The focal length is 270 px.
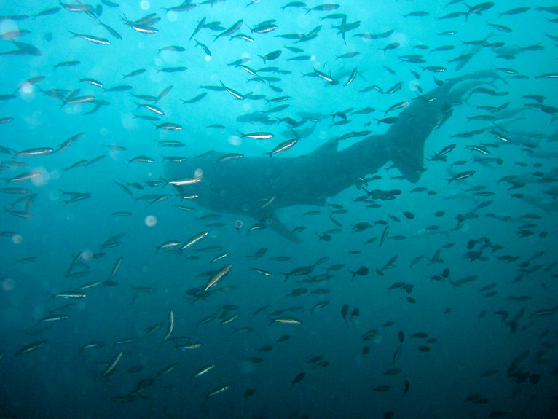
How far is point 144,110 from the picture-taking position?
34189 millimetres

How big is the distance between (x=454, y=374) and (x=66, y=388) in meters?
24.1

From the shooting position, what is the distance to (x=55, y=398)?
47.5 feet

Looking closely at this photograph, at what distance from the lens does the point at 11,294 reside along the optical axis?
1741 cm

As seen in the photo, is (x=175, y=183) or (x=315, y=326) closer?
(x=175, y=183)

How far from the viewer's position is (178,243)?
627 cm

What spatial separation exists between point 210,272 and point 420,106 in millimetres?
9091

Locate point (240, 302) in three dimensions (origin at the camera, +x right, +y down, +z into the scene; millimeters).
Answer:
(-2523, 6093, 17818)

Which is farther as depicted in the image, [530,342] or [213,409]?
[530,342]

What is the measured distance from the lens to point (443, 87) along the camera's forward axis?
9546 millimetres

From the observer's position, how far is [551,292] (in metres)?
27.7

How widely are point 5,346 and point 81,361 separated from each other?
5.10 metres

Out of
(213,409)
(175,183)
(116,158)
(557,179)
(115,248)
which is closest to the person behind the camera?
(175,183)

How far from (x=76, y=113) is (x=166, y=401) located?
33.2m

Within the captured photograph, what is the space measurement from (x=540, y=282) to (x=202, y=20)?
39841mm

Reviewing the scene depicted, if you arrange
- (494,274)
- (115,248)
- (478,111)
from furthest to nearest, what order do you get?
(478,111), (494,274), (115,248)

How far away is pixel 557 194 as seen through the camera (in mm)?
10620

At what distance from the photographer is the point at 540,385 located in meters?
18.1

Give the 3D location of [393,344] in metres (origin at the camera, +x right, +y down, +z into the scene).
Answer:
(8.08, 9.58, 19.34)

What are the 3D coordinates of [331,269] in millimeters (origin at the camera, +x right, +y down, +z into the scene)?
(1569, 1786, 8118)

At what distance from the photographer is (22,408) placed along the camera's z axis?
13980 mm

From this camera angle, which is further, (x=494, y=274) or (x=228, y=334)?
(x=494, y=274)

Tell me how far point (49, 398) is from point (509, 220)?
26098 mm
